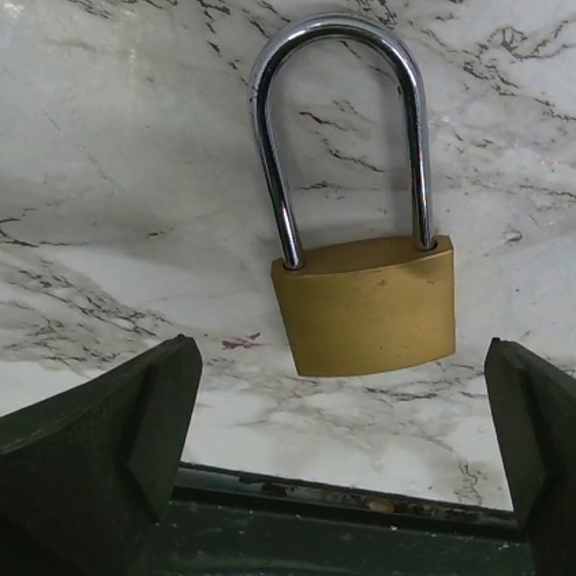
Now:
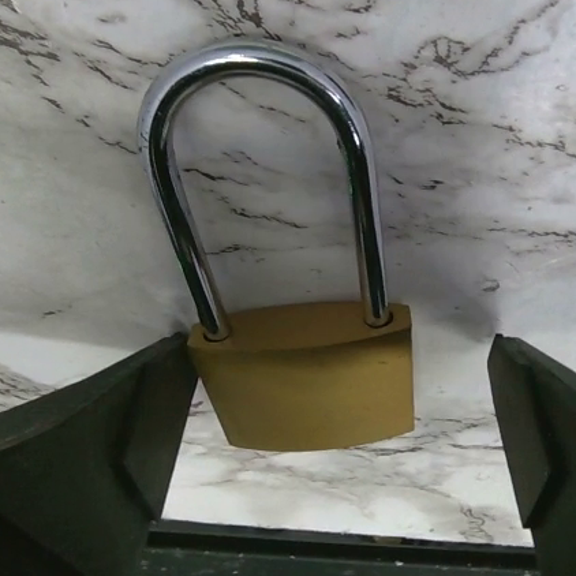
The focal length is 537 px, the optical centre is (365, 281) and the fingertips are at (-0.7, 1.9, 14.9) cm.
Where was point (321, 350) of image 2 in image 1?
[380, 274]
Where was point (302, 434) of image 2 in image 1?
[360, 356]
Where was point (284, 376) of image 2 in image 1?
[348, 299]
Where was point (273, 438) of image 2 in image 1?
[334, 362]
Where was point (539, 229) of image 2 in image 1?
[558, 189]
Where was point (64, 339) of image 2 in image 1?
[159, 261]
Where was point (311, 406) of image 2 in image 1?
[370, 327]
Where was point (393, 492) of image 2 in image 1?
[404, 442]
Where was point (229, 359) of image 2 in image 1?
[303, 285]
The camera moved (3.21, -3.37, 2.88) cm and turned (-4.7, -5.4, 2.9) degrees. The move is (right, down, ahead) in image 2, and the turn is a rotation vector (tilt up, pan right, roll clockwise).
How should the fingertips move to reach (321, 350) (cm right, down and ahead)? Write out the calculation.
Same point in image 1: (380, 274)
Lens distortion: small
Corrected for the turn = (380, 274) rotated by (4.7, 5.4, -2.9) degrees = (430, 228)
Shift in y = 228 - 350 = -122 px
Pixels from centre = 228 - 281 = -53 px
Depth = (focal length * move down - pixels from centre * move ahead) / shift = (537 * (-3.37) - (-53) * 2.88) / (-122) = (-1809.69 - (-152.64)) / (-122) = -1657.05 / (-122) = 13.6 cm
Right of the camera = (x - centre x) * depth / focal length = (321 - 365) * 13.6 / 537 = -1.1 cm
Down from the camera = (y - centre y) * depth / focal length = (350 - 281) * 13.6 / 537 = 1.7 cm
From the fingertips = (right, down, depth) - fingertips = (-1.1, 1.7, 13.6) - (-0.7, 1.9, 14.9) = (-0.4, -0.2, -1.3) cm
Between the fingers? maybe
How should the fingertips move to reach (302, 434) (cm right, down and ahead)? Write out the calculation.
Same point in image 1: (360, 356)
Lens distortion: small
Corrected for the turn = (360, 356) rotated by (4.7, 5.4, -2.9) degrees = (413, 311)
Shift in y = 311 - 434 = -123 px
Pixels from centre = 311 - 281 = 30 px
Depth = (focal length * move down - pixels from centre * move ahead) / shift = (537 * (-3.37) - 30 * 2.88) / (-123) = (-1809.69 - 86.4) / (-123) = -1896.09 / (-123) = 15.4 cm
Right of the camera = (x - centre x) * depth / focal length = (302 - 365) * 15.4 / 537 = -1.8 cm
Down from the camera = (y - centre y) * depth / focal length = (434 - 281) * 15.4 / 537 = 4.4 cm
From the fingertips = (right, down, depth) - fingertips = (-1.8, 4.4, 15.4) - (-0.7, 1.9, 14.9) = (-1.1, 2.5, 0.5) cm
Between the fingers? no
